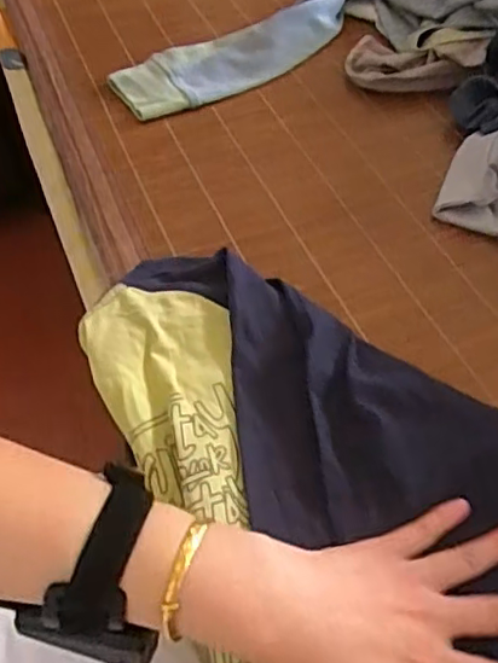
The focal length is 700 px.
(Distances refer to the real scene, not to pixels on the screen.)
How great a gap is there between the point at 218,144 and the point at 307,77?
142 mm

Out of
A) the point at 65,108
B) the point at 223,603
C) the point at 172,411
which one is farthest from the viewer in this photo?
the point at 65,108

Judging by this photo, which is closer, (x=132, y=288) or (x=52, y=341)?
(x=132, y=288)

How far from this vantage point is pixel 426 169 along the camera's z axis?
0.62 meters

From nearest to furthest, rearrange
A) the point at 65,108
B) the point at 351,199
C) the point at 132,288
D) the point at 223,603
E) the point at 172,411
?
the point at 223,603
the point at 172,411
the point at 132,288
the point at 351,199
the point at 65,108

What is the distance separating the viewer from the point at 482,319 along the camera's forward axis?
20.70 inches

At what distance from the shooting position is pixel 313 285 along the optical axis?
55.5 cm

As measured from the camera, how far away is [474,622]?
0.38 m

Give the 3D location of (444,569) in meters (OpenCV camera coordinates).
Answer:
(0.109, 0.129, 0.395)

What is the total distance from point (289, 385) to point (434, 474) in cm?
11.9

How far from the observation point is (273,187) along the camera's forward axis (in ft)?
2.08

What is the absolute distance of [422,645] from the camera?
1.193 feet

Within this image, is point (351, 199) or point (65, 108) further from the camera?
point (65, 108)

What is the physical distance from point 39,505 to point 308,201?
359mm

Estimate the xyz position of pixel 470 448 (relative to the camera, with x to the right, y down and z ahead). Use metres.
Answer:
(0.136, 0.071, 0.426)

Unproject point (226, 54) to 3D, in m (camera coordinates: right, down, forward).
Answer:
(-0.025, -0.301, 0.731)

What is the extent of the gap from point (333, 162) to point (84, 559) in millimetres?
420

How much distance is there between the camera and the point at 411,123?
65.5 centimetres

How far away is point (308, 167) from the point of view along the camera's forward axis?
2.105 ft

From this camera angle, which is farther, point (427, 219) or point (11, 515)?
point (427, 219)

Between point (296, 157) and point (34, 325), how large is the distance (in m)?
0.81

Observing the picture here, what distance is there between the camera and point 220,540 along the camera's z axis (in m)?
0.36

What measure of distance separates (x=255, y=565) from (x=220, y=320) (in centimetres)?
21.2
